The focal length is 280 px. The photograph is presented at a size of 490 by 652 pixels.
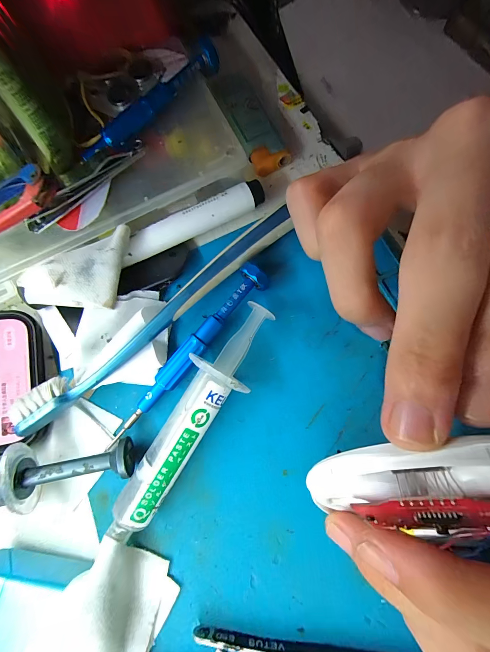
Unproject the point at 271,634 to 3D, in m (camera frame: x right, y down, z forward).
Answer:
(0.011, 0.129, 0.117)

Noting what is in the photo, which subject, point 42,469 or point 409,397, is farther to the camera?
point 42,469

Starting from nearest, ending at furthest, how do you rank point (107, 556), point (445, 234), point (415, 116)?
point (445, 234)
point (107, 556)
point (415, 116)

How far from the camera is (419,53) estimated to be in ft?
5.260

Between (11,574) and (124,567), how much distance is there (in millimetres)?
46

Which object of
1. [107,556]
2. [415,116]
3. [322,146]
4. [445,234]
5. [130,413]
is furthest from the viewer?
[415,116]

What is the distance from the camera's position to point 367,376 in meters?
0.137

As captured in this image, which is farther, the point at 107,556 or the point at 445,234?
the point at 107,556

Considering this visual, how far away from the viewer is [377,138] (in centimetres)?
213.5

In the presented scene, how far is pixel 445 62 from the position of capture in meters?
1.623

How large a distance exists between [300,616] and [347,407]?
89 mm

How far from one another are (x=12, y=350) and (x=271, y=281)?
14.2 cm

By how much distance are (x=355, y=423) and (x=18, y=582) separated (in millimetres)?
157

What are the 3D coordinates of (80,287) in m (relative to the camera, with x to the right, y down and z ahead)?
(-0.080, -0.019, 0.136)

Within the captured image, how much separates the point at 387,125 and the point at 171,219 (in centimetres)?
258.0

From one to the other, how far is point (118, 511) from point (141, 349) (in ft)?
0.236

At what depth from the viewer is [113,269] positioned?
0.138 meters

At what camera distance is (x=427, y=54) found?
1612 millimetres

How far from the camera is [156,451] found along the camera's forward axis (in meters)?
0.123

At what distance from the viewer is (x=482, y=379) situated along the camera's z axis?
0.073 m

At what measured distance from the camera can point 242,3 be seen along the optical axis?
220 mm

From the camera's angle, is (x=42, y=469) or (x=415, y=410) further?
(x=42, y=469)

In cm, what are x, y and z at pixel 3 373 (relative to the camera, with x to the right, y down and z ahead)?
(-12.3, 2.4, 14.2)
